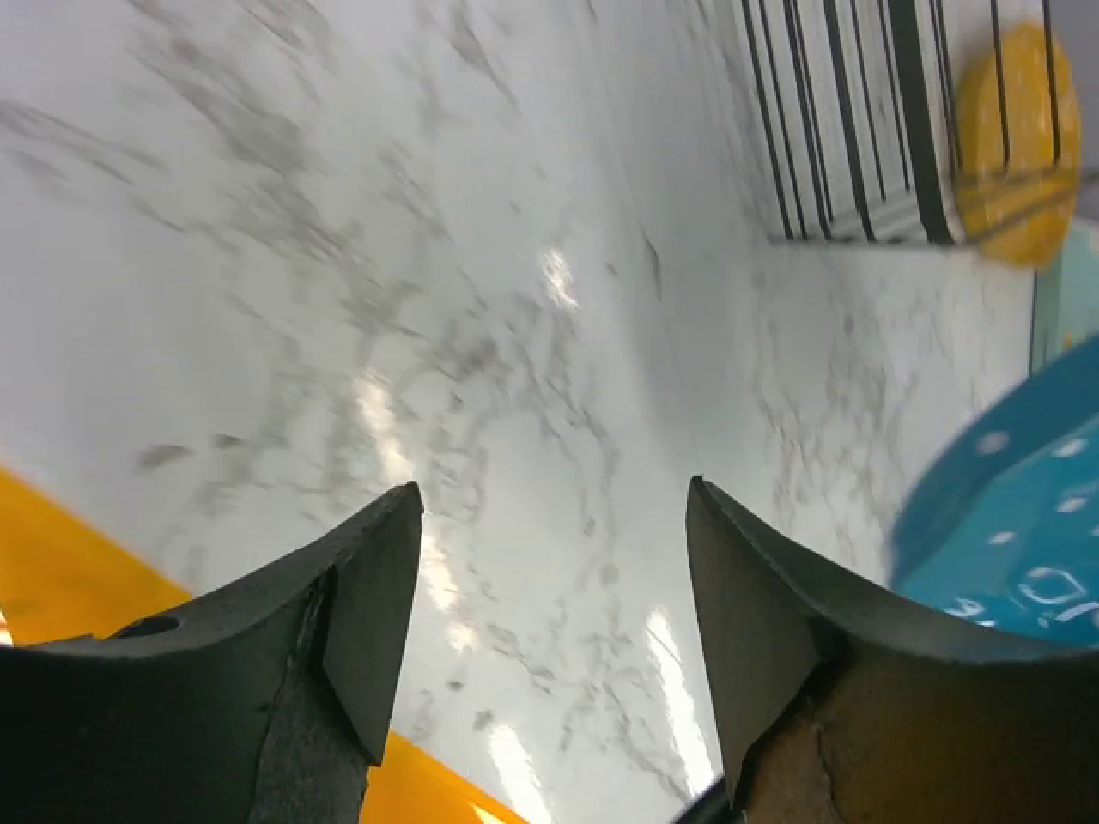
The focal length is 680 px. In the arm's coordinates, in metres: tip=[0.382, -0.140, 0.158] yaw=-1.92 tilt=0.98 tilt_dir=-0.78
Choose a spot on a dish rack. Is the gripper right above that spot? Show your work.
Dish rack: pixel (856, 78)
Where the gripper would land: (362, 454)
Gap right in the picture ≈ 0.325 m
Gap up in the picture ≈ 0.233 m
Picture right, in the arm's axes = (cos(yaw), sin(yaw)) = (cos(-1.92), sin(-1.92)) = (-0.342, -0.940)
Picture up, in the arm's axes = (-sin(yaw), cos(yaw)) = (0.940, -0.342)
Move = gap right × picture right + gap up × picture up = 0.325 × (-0.342, -0.940) + 0.233 × (0.940, -0.342) = (0.108, -0.385) m
New position = tip + move = (0.382, -0.140) + (0.108, -0.385) = (0.490, -0.525) m
Distance to move = √(0.108² + (-0.385)²) = 0.400 m
Lined up (within 0.02 m)? 0.400 ≥ 0.02, so no
